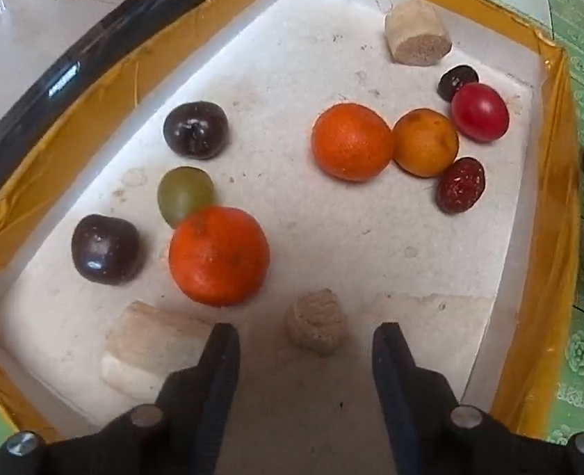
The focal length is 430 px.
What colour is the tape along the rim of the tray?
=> Brownish yellow
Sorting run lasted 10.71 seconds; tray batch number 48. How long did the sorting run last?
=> 10.71 seconds
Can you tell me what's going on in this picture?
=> A shallow, pale-bottomed tray holds a scattering of round fruit-like items in orange, red, green and dark purple, along with a few beige chunks. Two black gripper fingers reach in from the bottom of the view. Some green patterned material shows outside the tray.
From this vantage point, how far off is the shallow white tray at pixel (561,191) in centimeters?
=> 15.8 cm
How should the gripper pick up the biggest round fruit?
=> Gently, gripping it around its sides
